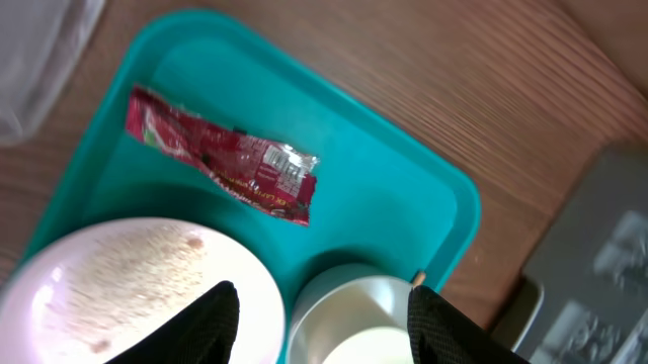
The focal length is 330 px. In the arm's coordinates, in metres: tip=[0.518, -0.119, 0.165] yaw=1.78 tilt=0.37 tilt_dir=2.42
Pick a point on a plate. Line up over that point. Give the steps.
Plate: at (104, 286)
Where the gripper would land: (263, 184)
Offset right in the image ~ -0.111 m
Offset up in the image ~ -0.070 m
Image right, in the arm's axes = (cos(yaw), sin(yaw)) = (cos(1.78), sin(1.78)) = (-0.208, 0.978)
Image up, in the arm's axes = (-sin(yaw), cos(yaw)) = (-0.978, -0.208)
Move = offset right * image right + offset up * image up = -0.111 * (-0.208, 0.978) + (-0.070) * (-0.978, -0.208) = (0.092, -0.094) m
New position = tip + move = (0.518, -0.119) + (0.092, -0.094) = (0.610, -0.213) m
Length of the move = sqrt(0.092**2 + (-0.094)**2) = 0.132 m
Lined up before moving (within 0.02 m)? 0.132 >= 0.02, so no
